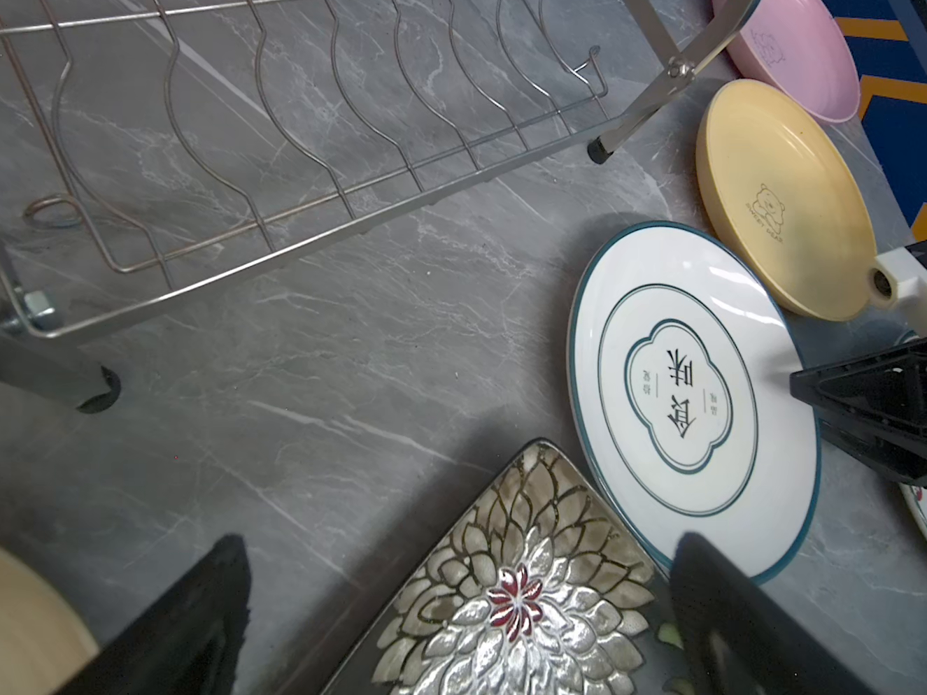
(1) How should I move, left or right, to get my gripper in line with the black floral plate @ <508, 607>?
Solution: Going by the photo, right.
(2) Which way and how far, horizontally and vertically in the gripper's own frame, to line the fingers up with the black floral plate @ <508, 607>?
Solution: Move the gripper 2.1 cm to the right and 12.8 cm down.
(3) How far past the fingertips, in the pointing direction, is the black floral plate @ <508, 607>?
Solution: Looks like 7.0 cm.
